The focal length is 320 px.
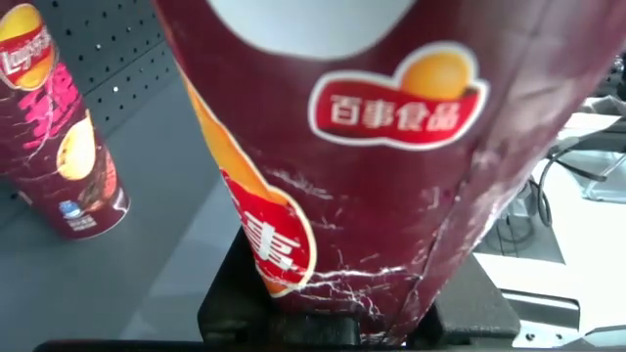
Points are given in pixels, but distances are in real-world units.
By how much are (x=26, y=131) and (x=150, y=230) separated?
12.4 centimetres

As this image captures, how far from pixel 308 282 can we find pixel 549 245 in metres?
0.530

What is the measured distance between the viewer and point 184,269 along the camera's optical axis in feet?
0.895

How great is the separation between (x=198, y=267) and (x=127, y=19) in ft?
0.991

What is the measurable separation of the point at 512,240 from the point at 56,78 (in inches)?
21.45

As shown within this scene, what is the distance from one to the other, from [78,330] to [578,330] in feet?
1.713

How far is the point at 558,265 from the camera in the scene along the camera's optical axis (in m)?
0.436

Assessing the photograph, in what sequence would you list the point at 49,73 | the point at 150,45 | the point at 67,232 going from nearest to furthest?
the point at 49,73, the point at 67,232, the point at 150,45

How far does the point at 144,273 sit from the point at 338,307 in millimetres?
251

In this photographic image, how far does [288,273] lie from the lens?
0.062 metres

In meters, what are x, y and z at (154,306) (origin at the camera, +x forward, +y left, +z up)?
(0.246, 0.124, -0.098)

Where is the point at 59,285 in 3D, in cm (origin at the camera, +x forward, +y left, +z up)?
(24.7, 20.0, -8.2)

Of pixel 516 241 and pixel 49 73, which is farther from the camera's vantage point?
pixel 516 241

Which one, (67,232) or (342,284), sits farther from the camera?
(67,232)

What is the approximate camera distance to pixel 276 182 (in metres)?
0.047

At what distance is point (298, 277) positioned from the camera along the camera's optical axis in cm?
6.1

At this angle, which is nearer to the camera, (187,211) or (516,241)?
(187,211)

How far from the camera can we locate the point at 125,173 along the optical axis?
1.110ft

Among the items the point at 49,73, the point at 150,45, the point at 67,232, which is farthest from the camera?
the point at 150,45

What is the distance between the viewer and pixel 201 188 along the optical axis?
343 millimetres

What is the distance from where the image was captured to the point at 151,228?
0.974ft

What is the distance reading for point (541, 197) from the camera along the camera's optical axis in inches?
20.16

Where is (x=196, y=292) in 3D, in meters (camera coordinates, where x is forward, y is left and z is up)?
(0.258, 0.095, -0.092)
